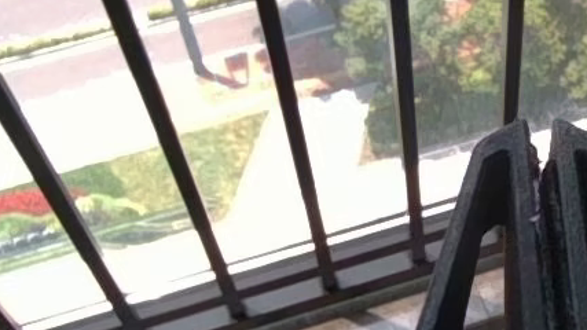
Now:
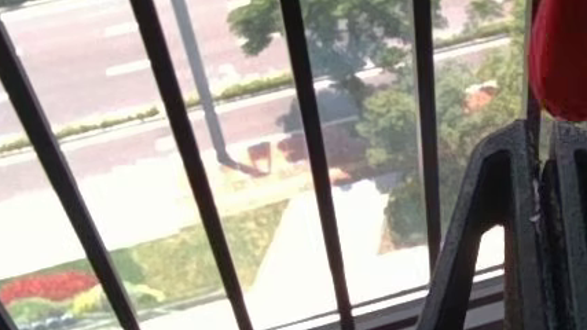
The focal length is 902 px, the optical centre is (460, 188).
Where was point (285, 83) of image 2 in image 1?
[248, 3]
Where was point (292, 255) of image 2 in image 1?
[263, 183]
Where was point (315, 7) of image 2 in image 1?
out of view
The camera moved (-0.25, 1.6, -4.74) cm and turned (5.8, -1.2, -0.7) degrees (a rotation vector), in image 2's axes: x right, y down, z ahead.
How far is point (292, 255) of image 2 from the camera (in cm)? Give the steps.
In image 1: (263, 183)
Lens distortion: small
With the camera's turn undone = (263, 183) rotated by (-5.8, 1.2, 0.7) degrees = (281, 272)
Shift in y = 272 - 255 = 17 px
Pixels from centre = 272 - 188 = 84 px
Depth = (focal length × move down - pixels from centre × move ahead) / shift = (902 × 1.6 - 84 × (-4.74)) / 17 = (1443.2 - (-398.16)) / 17 = 1841.36 / 17 = 108.3 cm
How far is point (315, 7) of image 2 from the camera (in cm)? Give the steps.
In image 1: out of view, so can't triangulate
Depth by eye ≈ 85.5 cm
